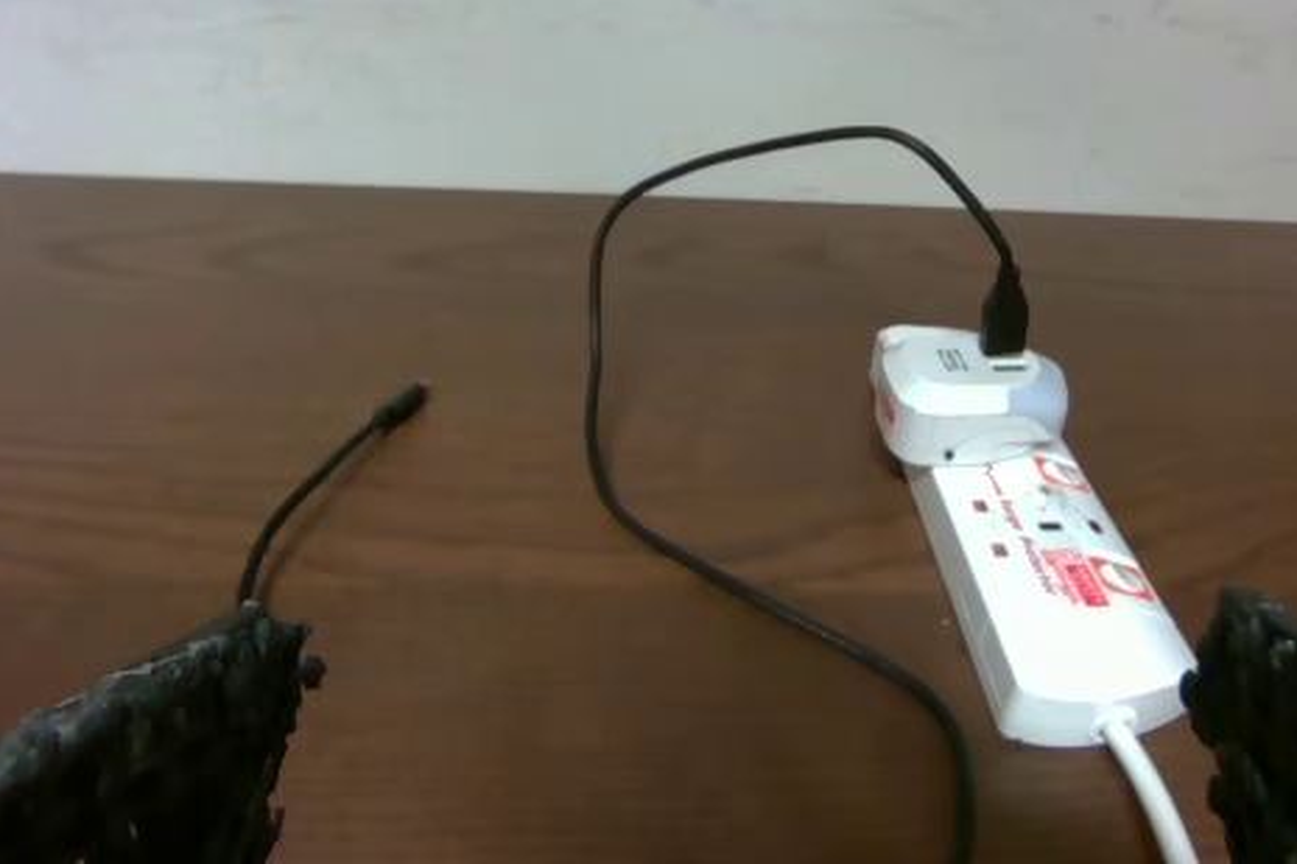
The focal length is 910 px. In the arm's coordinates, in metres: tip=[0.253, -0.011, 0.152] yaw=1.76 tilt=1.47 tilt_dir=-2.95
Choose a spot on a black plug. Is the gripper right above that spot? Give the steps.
Black plug: at (1007, 308)
Where the gripper would land: below the image
Offset right in the image ≈ 0.107 m
Offset up in the image ≈ 0.241 m
Image right, in the arm's axes = (cos(yaw), sin(yaw)) = (cos(1.76), sin(1.76)) = (-0.188, 0.982)
Image up, in the arm's axes = (-sin(yaw), cos(yaw)) = (-0.982, -0.188)
Move = offset right × image right + offset up × image up = 0.107 × (-0.188, 0.982) + 0.241 × (-0.982, -0.188) = (-0.257, 0.060) m
Target = tip + move = (0.253, -0.011) + (-0.257, 0.060) = (-0.004, 0.049) m
Length of the move = √((-0.257)² + 0.060²) = 0.264 m
Lined up (within 0.02 m)? 0.264 ≥ 0.02, so no
